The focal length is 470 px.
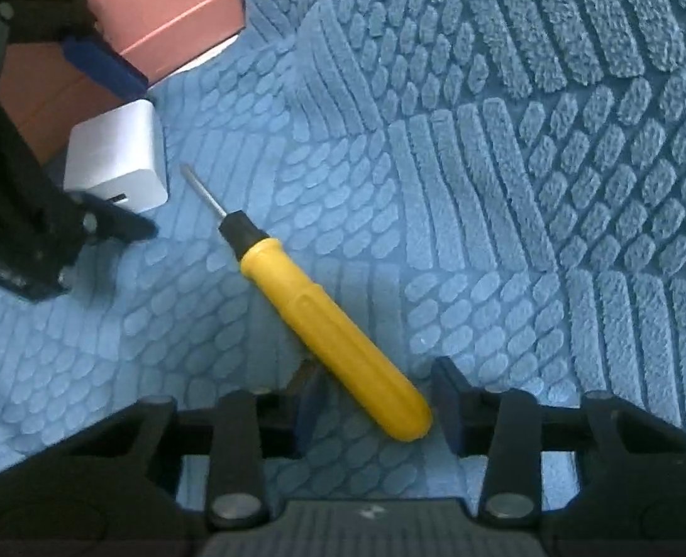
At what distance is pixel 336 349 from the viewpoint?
0.160 meters

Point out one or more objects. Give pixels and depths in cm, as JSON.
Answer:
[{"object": "yellow screwdriver", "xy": [330, 324], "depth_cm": 16.3}, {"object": "block", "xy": [119, 158], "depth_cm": 19.3}]

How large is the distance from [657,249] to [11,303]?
0.895 feet

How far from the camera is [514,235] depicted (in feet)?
0.533

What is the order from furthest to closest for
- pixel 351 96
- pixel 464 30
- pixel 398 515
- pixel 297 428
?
pixel 351 96 > pixel 464 30 > pixel 297 428 > pixel 398 515

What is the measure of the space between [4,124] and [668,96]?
189 millimetres

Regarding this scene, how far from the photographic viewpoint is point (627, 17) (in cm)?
8.8

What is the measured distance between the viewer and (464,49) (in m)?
0.139

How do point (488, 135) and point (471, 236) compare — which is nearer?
point (488, 135)

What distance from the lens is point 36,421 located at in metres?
0.167

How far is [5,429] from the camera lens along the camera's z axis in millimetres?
165

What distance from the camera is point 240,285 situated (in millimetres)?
193

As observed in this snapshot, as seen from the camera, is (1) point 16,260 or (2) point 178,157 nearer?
(1) point 16,260

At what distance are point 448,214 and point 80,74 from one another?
209 mm

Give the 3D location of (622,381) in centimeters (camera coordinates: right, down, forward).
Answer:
(10.3, 4.0, 14.9)

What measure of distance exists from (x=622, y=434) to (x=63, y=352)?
0.684ft

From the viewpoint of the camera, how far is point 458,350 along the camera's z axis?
0.176m

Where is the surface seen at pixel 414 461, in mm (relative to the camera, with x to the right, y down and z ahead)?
(25, 66, 158)
